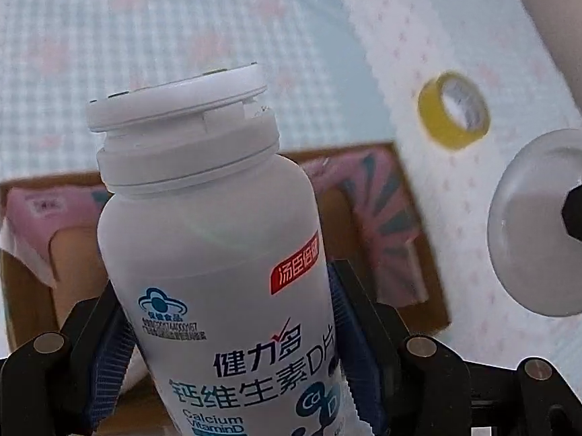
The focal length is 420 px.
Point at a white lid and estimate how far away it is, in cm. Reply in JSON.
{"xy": [190, 131], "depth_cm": 7.2}
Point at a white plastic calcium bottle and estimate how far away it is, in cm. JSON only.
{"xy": [208, 228], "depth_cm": 7.0}
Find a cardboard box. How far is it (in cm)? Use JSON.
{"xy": [36, 310], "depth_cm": 26.8}
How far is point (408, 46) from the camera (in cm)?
51.1
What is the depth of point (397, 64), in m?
0.49
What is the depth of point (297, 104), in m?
0.43
